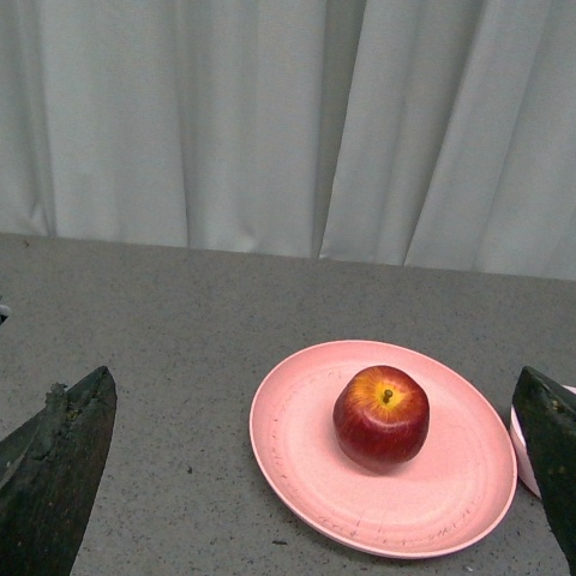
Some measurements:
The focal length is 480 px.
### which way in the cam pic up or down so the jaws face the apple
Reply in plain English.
To be aimed dead at the apple, I should move in my camera view down.

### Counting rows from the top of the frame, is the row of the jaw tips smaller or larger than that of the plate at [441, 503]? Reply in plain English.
The row number is smaller for the jaw tips.

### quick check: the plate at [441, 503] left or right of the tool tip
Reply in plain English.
To center on the plate at [441, 503], the arm must translate right.

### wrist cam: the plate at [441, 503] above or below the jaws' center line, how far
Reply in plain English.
On the wrist cam picture, the plate at [441, 503] is away from where the fingers aim, vertically, by 274 mm down.

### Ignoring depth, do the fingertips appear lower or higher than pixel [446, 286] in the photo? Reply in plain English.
The fingertips are lower in the photo.

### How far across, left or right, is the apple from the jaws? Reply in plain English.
Compared with the fingertips, the apple sits off to the side by 83 mm to the right.

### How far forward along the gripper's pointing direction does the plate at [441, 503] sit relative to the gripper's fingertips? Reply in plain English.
Looking down the gripper's axis, the fingertips are behind the plate at [441, 503] by 172 mm.

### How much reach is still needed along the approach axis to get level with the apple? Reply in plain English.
Ignoring sideways offset, the apple is ahead of the fingertips along the tool axis by 205 mm.

